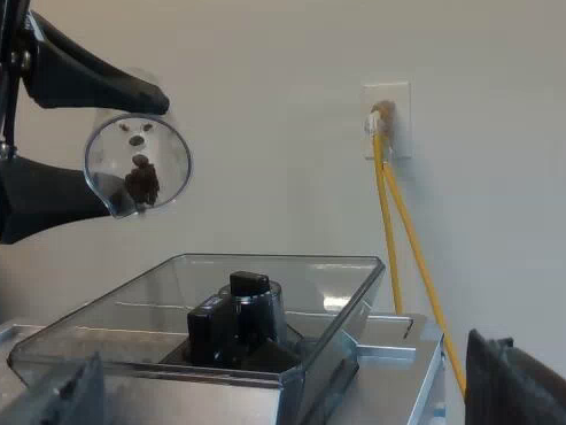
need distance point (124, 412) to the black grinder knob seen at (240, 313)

Around 0.090 m, point to point.

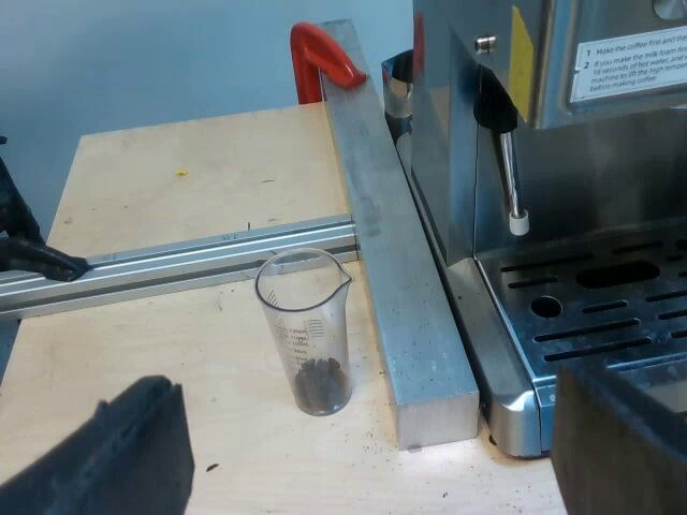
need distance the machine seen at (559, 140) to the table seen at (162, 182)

Around 0.400 m, point to point.

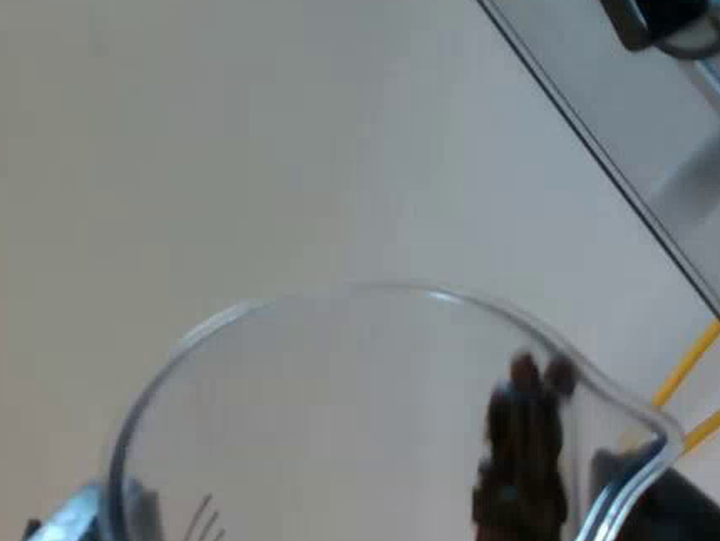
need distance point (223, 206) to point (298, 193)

Around 0.071 m, point to point.

